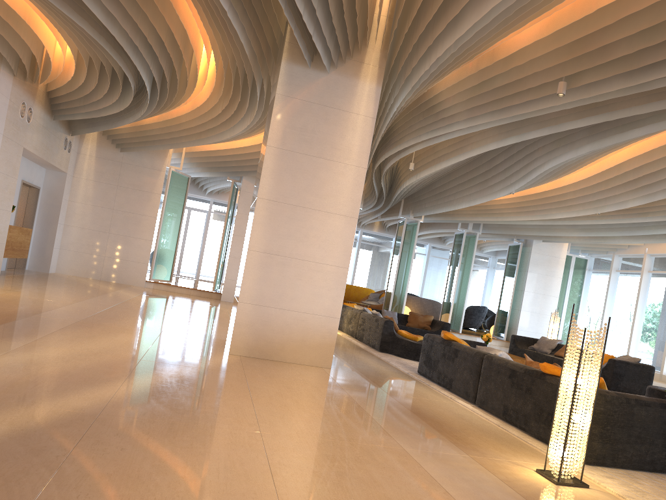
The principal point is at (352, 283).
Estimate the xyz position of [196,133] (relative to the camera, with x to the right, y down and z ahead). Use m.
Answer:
(-3.41, -3.27, 12.57)

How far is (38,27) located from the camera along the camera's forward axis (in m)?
8.64

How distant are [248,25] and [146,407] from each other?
14.6 ft

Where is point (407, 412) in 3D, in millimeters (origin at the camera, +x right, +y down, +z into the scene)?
(498, 1178, 5269)

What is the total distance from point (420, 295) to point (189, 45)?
18.1m

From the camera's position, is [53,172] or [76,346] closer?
[76,346]

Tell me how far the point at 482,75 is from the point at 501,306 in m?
12.9

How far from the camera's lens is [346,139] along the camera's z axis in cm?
703

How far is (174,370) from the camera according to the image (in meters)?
5.26

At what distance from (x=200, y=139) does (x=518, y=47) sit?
323 inches

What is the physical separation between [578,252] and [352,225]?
566 inches

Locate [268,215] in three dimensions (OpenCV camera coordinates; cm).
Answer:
(-100, -80, 684)

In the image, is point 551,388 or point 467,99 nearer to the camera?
point 551,388

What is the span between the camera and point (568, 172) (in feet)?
36.6

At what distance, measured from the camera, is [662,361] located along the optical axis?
15531mm

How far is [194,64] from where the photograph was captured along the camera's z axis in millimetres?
10626

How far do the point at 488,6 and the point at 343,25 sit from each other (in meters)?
2.13

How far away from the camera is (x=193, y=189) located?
22.7 metres

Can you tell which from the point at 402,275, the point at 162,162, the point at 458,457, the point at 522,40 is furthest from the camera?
the point at 402,275

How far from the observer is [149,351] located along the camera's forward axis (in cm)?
599

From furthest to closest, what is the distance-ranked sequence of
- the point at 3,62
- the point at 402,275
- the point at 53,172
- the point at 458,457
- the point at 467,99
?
the point at 402,275, the point at 53,172, the point at 3,62, the point at 467,99, the point at 458,457

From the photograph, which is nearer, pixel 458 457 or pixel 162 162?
pixel 458 457

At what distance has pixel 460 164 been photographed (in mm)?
11992
